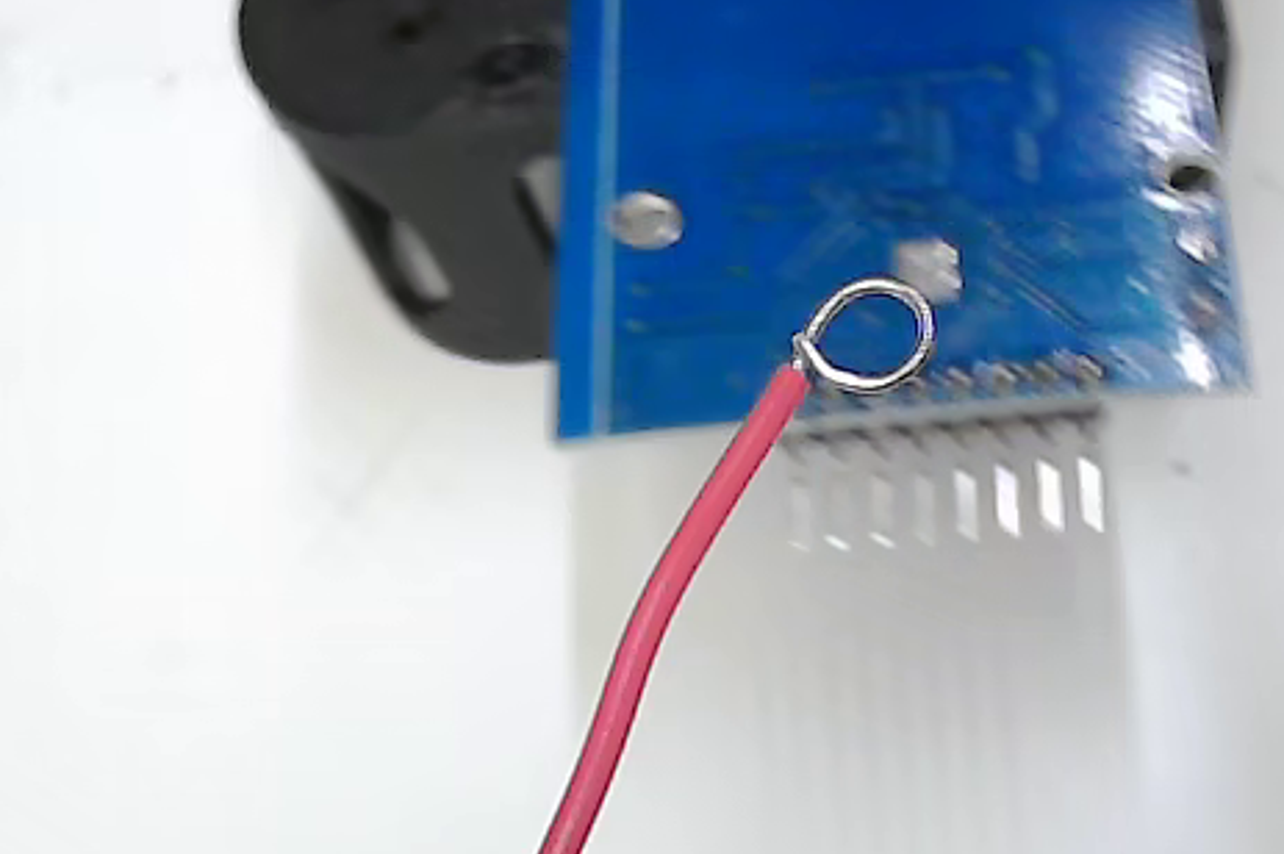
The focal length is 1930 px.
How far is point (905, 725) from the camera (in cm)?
29.4
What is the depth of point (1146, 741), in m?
0.29
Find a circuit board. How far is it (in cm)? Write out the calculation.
Position in the image: (913, 73)
Endpoints: (564, 152), (1216, 152)
Size in pixels = 1216 - 564 = 652 px
Physical size ≈ 8.6 cm
Distance = focal length · physical size / size in pixels = 1930 · 8.6 / 652 = 25.5 cm
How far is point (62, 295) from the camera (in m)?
0.36
